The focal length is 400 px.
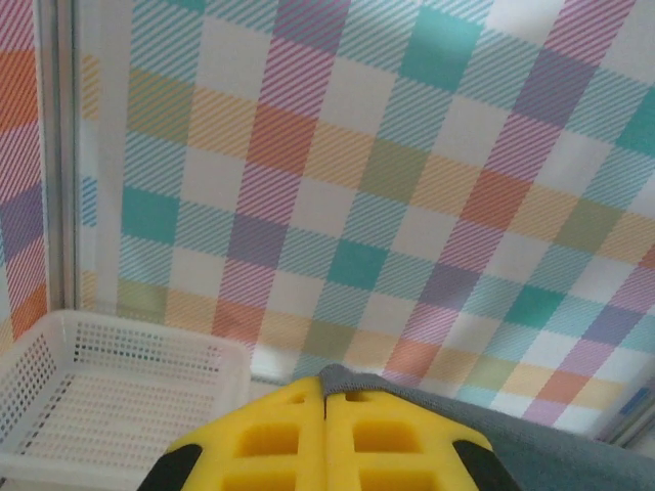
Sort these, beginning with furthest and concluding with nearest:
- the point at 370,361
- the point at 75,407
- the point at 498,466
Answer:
1. the point at 370,361
2. the point at 75,407
3. the point at 498,466

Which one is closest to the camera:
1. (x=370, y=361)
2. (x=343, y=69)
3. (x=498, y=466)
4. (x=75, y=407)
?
(x=498, y=466)

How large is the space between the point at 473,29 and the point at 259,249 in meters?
0.443

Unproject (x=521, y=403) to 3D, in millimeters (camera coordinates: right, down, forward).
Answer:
(435, 342, 868)

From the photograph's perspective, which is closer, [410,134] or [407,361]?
[410,134]

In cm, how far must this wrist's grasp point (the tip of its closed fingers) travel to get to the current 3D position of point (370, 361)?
73.7

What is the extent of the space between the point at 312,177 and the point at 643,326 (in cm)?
70.8

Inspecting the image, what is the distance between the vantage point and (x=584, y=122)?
0.578 metres

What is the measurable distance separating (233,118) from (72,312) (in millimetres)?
428

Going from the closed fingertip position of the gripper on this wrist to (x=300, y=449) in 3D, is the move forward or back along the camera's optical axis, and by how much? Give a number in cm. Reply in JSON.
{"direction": "back", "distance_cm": 2.9}

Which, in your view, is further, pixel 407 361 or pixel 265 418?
pixel 407 361

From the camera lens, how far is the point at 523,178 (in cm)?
61.8

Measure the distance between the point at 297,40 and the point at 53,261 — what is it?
1.661 feet

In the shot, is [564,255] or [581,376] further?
[581,376]

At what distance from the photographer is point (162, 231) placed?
651mm

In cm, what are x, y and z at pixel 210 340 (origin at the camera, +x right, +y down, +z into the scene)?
(-19.5, 16.4, 70.4)

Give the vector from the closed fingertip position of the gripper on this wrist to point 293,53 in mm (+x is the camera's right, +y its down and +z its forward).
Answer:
(-38, -290, 435)

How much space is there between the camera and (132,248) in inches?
26.12

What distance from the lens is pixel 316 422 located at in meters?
0.069

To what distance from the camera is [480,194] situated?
0.630m

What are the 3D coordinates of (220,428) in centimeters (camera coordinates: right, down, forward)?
(-1.7, 3.1, 6.8)

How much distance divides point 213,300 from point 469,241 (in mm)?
455

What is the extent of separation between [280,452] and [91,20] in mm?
608

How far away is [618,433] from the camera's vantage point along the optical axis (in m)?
0.907

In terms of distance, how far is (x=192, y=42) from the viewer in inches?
20.42

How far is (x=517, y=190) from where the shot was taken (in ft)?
2.062

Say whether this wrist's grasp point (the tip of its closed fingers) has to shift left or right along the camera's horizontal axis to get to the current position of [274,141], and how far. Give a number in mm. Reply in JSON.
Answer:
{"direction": "left", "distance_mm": 69}
